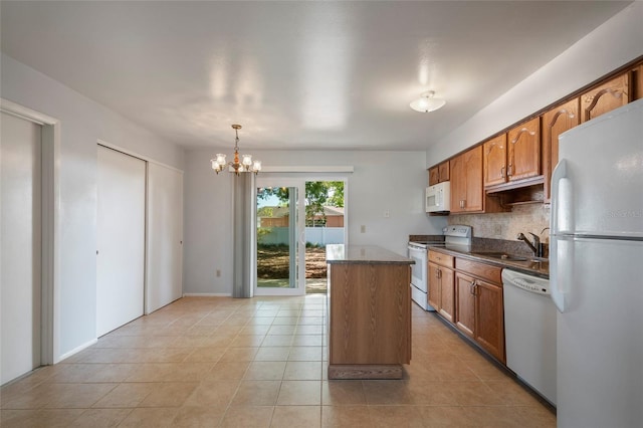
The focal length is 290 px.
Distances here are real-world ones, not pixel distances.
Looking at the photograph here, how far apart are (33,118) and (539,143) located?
13.0 feet

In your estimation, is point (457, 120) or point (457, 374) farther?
point (457, 120)

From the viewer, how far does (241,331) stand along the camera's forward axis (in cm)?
320

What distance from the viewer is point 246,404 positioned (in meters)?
1.94

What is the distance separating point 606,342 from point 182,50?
9.03 feet

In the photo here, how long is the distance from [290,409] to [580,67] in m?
2.88

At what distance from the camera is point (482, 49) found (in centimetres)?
193

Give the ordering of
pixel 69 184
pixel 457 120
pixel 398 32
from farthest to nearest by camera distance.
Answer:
pixel 457 120 → pixel 69 184 → pixel 398 32

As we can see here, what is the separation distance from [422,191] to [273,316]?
3004 mm

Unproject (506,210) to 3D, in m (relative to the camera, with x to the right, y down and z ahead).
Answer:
(2.00, -0.04, 3.13)

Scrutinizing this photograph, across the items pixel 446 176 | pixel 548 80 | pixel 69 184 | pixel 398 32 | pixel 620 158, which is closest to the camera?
pixel 620 158

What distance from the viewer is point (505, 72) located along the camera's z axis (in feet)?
7.31

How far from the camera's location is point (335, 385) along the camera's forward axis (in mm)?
2164

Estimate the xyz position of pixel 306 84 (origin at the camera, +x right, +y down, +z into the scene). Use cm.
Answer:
(-12, -108, 243)

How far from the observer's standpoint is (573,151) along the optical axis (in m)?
1.34

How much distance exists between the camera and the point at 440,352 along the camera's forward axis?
270 centimetres

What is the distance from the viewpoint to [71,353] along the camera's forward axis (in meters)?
2.58

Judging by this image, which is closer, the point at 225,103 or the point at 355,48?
the point at 355,48

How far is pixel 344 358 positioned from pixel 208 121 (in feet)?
9.37

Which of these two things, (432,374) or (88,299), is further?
(88,299)

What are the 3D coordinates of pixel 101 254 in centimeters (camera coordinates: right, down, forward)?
(-231, 43, 305)

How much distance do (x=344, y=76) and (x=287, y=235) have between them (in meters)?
2.91

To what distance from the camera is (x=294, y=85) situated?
245 centimetres
